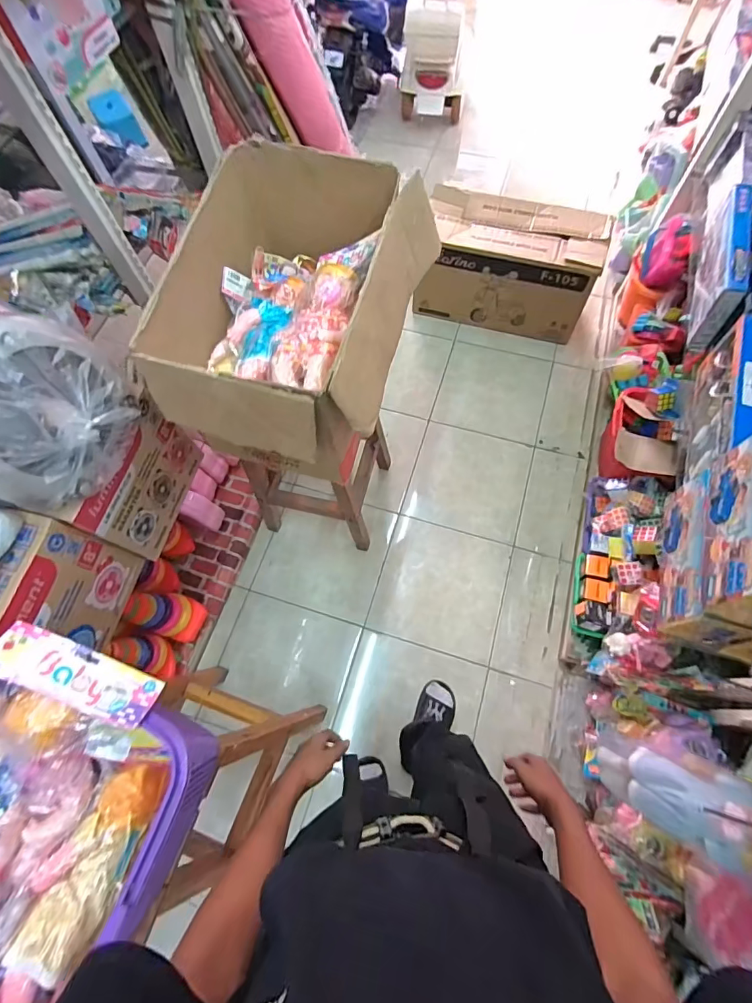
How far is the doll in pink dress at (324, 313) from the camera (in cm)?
75.6
